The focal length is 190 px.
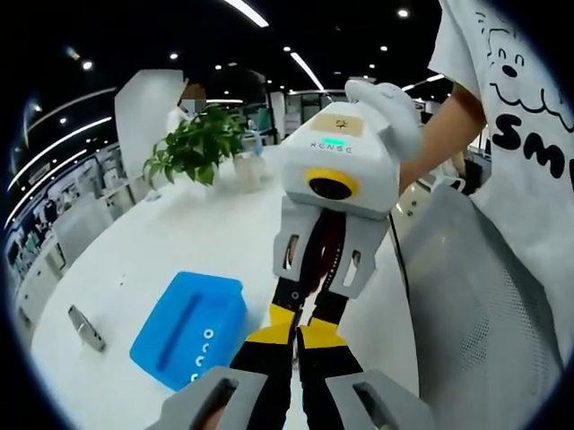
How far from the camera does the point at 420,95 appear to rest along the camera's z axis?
360.4cm

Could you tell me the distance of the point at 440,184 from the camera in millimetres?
253

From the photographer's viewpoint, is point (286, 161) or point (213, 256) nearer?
point (286, 161)

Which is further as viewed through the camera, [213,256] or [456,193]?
[213,256]

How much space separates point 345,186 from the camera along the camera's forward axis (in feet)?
0.280

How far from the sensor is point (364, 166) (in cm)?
7.3

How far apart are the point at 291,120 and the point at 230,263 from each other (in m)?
5.737

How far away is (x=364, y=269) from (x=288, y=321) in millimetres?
68

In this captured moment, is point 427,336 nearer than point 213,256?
Yes

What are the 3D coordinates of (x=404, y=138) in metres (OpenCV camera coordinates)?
(0.054, -0.048, 0.077)

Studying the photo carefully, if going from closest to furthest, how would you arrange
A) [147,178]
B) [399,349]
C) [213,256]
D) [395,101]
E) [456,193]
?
[395,101] → [399,349] → [456,193] → [213,256] → [147,178]

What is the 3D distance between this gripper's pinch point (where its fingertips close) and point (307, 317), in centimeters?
13.9

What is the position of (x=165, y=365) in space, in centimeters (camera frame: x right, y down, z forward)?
(-18.5, 18.7, 16.5)

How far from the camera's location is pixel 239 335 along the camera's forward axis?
0.731 ft

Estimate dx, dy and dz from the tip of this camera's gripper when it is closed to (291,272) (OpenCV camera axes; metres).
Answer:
(-0.008, -0.030, 0.019)

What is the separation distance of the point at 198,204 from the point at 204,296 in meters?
0.436

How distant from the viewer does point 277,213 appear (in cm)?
49.1

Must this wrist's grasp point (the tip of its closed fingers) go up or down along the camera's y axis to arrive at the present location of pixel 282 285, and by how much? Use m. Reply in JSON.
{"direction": "up", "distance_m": 0.020}

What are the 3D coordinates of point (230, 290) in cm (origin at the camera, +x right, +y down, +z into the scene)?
(-9.6, 8.2, 24.8)

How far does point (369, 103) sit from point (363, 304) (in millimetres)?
250

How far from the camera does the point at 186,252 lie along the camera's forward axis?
384 mm

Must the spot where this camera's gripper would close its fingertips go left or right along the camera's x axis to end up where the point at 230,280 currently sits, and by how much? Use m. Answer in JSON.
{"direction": "left", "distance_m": 0.095}

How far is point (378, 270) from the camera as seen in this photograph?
0.299 metres

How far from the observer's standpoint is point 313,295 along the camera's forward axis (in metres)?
0.272

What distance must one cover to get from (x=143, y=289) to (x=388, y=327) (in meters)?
0.450

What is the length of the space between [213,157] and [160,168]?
0.200 metres

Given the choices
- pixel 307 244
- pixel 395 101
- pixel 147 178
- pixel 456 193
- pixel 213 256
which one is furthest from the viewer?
pixel 147 178
